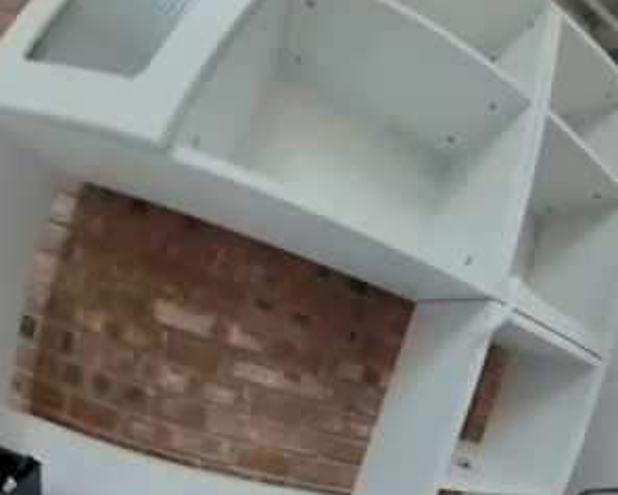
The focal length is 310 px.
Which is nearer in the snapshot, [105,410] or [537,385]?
[537,385]

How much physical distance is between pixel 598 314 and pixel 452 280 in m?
0.344

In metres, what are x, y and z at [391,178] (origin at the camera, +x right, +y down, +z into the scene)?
(0.158, -0.142, 0.633)

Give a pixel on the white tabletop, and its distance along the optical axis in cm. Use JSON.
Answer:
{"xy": [145, 493], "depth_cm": 44.5}

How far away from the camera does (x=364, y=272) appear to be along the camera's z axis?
52.2 cm

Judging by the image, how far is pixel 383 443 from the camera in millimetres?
467

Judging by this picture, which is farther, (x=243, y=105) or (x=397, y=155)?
(x=397, y=155)

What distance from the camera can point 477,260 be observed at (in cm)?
40.6

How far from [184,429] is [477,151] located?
775 millimetres

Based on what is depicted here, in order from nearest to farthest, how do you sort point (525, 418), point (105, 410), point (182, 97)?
point (182, 97) → point (525, 418) → point (105, 410)

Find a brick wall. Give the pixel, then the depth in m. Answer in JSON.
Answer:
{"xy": [199, 339], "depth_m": 0.596}

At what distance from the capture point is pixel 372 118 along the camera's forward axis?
650 millimetres

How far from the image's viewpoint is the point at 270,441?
22.35 inches

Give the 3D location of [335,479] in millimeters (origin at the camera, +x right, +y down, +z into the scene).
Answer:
(37, 496, 561)

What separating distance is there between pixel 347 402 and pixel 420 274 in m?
0.358

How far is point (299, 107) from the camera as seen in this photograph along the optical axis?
634 millimetres

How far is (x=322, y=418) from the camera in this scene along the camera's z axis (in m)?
0.587

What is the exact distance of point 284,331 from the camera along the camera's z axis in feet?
2.019

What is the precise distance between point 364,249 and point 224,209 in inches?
7.99
